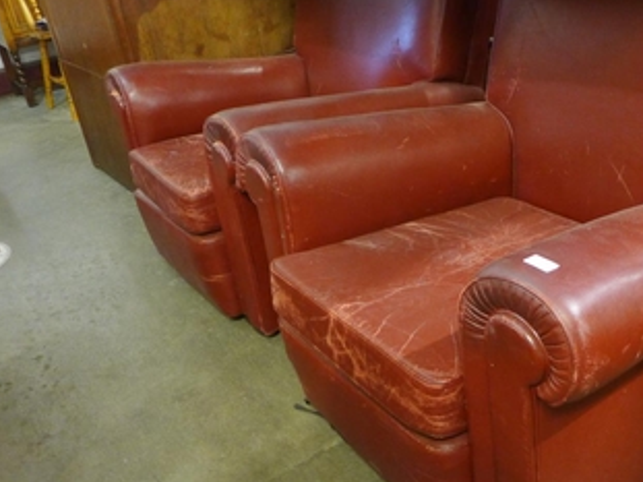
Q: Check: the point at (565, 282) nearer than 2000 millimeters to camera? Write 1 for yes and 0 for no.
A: 1
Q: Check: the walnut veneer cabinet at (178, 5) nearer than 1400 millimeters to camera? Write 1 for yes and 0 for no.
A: 0
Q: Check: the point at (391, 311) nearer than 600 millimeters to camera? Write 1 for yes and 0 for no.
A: 0
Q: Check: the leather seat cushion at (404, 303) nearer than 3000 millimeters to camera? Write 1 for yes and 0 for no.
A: 1
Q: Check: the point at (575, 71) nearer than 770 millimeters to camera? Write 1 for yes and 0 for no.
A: 0
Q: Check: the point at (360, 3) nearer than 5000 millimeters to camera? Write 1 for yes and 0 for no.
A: 1
